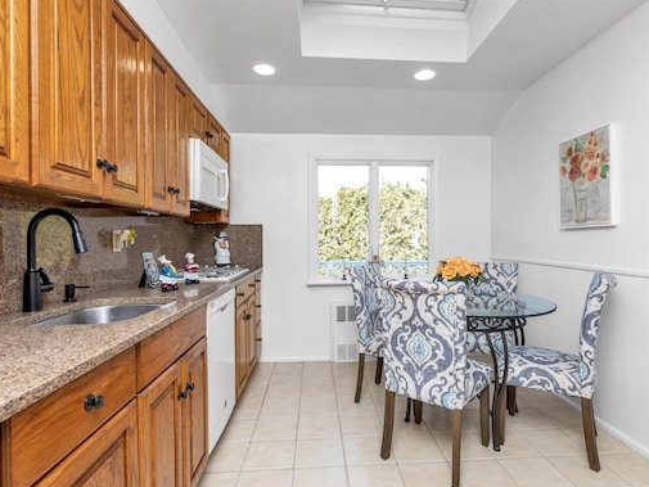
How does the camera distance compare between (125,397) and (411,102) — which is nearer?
(125,397)

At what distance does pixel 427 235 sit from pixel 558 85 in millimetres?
1684

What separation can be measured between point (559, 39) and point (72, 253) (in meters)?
2.95

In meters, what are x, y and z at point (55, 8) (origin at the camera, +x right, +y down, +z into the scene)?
(-0.79, -0.69, 1.16)

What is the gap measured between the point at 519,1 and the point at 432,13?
703 millimetres

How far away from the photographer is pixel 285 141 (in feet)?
11.9

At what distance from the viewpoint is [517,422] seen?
228cm

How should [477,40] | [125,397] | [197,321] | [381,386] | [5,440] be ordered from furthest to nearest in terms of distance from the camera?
1. [381,386]
2. [477,40]
3. [197,321]
4. [125,397]
5. [5,440]

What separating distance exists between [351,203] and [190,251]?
157cm

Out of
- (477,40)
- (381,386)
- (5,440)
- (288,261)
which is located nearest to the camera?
(5,440)

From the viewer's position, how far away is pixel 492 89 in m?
3.05

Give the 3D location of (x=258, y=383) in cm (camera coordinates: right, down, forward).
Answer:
(-52, 114, 305)

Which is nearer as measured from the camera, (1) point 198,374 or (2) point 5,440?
(2) point 5,440

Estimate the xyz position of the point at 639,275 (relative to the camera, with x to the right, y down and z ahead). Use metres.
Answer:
(1.69, 0.17, 1.92)

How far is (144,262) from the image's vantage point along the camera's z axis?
2201 millimetres

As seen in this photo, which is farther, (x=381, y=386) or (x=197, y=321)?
(x=381, y=386)

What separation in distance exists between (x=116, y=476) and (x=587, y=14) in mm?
2918

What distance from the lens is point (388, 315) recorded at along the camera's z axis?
6.11 feet

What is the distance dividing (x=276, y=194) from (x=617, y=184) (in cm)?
264

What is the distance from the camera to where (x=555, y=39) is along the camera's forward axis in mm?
2264

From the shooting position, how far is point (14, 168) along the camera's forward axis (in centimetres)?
103

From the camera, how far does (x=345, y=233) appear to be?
147 inches

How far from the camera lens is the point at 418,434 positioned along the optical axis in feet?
7.14
